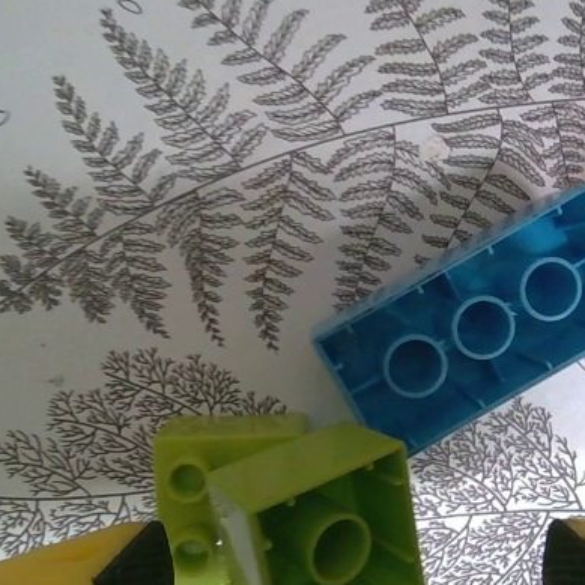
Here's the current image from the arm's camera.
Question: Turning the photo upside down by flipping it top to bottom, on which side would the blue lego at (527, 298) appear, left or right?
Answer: right

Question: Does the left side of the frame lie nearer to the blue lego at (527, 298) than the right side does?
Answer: no

